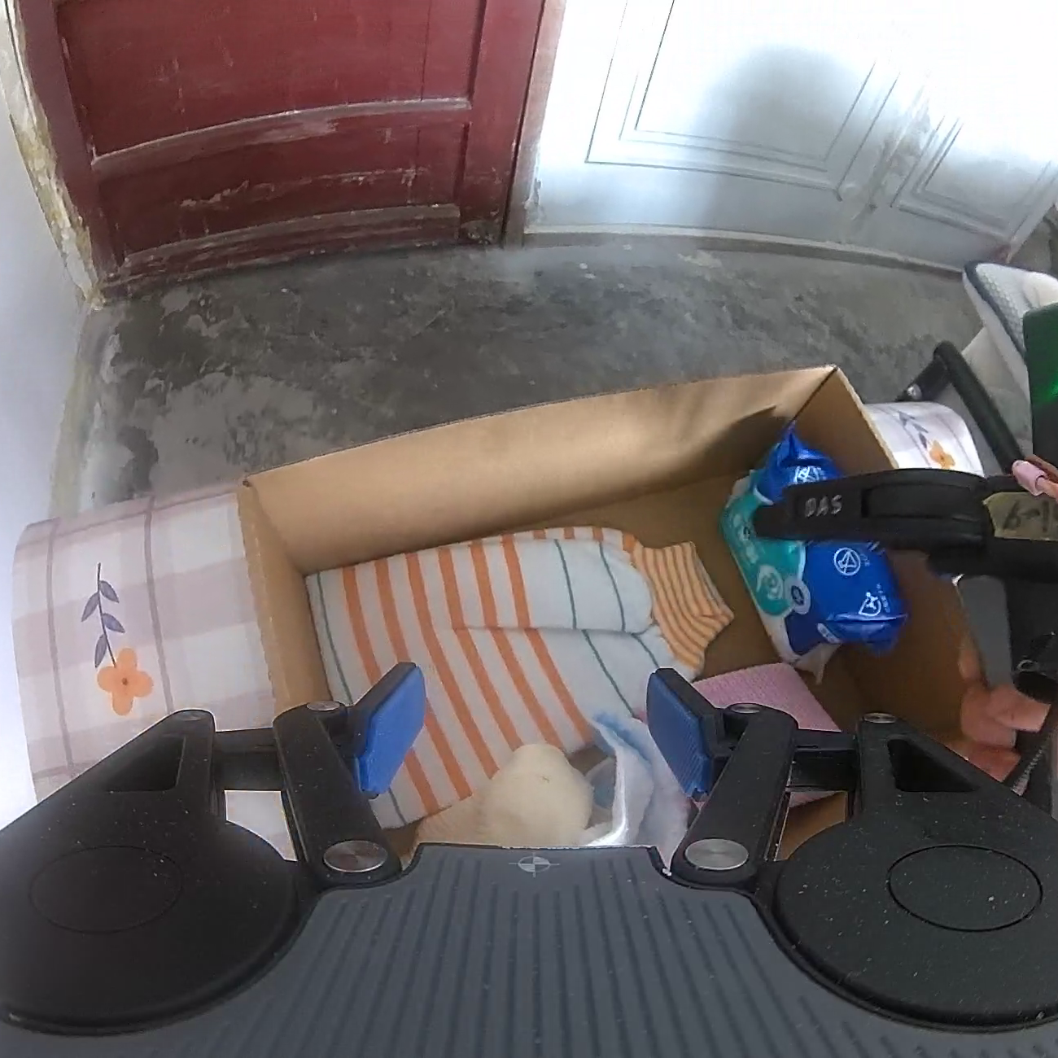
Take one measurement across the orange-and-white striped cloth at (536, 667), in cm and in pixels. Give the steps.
Real size ≈ 11.7 cm
Endpoints: (489, 537), (567, 751)
Apparent size = √((567 − 489)² + (751 − 537)²) = 228 px
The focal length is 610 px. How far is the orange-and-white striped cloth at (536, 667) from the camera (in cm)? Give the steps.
Distance from the camera = focal length × real size / apparent size = 610 × 11.7 / 228 = 31.3 cm
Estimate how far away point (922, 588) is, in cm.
27.5
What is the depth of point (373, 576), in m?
0.30
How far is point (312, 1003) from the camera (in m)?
0.04
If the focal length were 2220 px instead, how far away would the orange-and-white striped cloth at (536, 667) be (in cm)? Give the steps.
Distance from the camera = focal length × real size / apparent size = 2220 × 11.7 / 228 = 113.9 cm
